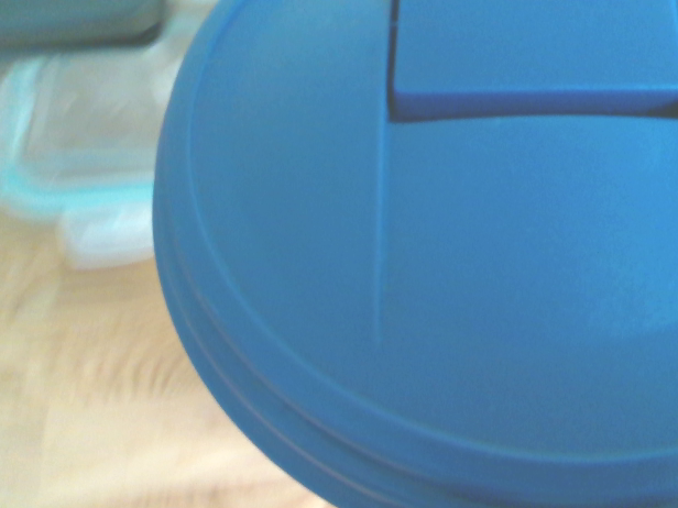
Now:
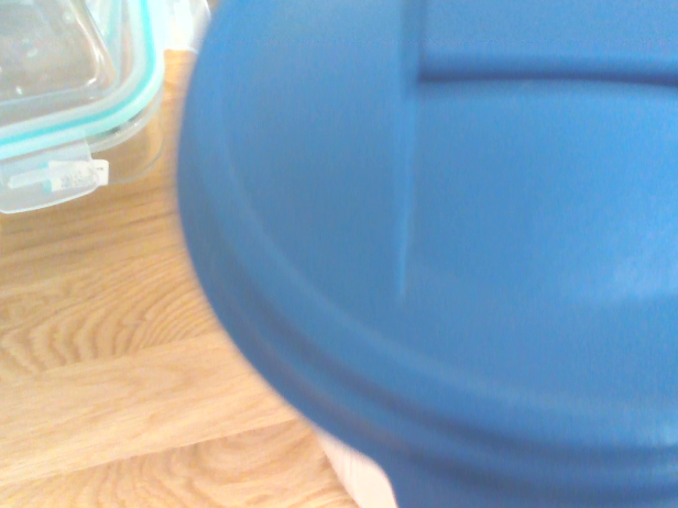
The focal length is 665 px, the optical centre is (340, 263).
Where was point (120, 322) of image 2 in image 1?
[158, 367]
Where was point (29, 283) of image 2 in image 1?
[80, 321]
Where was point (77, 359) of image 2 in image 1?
[119, 395]
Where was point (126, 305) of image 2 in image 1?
[164, 351]
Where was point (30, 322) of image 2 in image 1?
[79, 358]
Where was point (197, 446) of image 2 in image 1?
[217, 488]
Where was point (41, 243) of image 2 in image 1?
[93, 285]
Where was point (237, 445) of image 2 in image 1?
[251, 491]
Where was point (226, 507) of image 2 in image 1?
out of view
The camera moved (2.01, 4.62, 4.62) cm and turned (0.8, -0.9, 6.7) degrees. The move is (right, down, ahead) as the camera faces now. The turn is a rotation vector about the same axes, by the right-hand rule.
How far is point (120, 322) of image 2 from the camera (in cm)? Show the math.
In image 1: (158, 367)
Lens distortion: small
Corrected for the turn = (158, 367) rotated by (-0.8, 0.9, -6.7) degrees = (183, 396)
Shift in y = 396 - 322 = 74 px
Pixels from centre = 396 - 263 = 133 px
Depth = (focal length × move down - pixels from centre × move ahead) / shift = (665 × 4.62 - 133 × 4.62) / 74 = (3072.3 - 614.46) / 74 = 2457.84 / 74 = 33.2 cm
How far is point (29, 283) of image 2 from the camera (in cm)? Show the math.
In image 1: (80, 321)
Lens distortion: small
Corrected for the turn = (80, 321) rotated by (-0.8, 0.9, -6.7) degrees = (101, 359)
Shift in y = 359 - 283 = 76 px
Pixels from centre = 359 - 263 = 96 px
Depth = (focal length × move down - pixels from centre × move ahead) / shift = (665 × 4.62 - 96 × 4.62) / 76 = (3072.3 - 443.52) / 76 = 2628.78 / 76 = 34.6 cm
